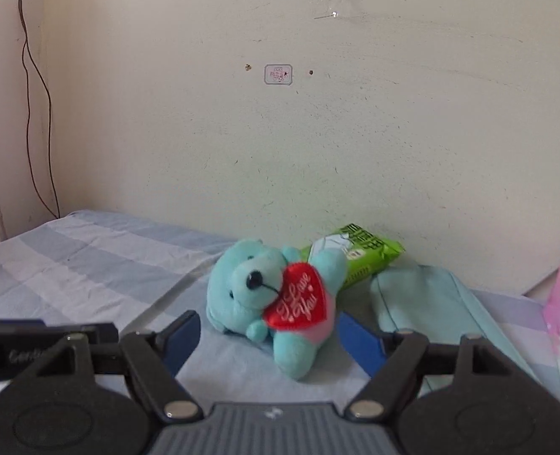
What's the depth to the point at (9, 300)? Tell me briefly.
About 250 mm from the camera.
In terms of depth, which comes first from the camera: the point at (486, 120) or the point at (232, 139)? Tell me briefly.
Looks like the point at (486, 120).
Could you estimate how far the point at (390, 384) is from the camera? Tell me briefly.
64 mm or so.
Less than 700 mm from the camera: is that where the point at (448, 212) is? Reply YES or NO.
YES.
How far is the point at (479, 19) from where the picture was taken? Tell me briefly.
Maybe 223 mm.
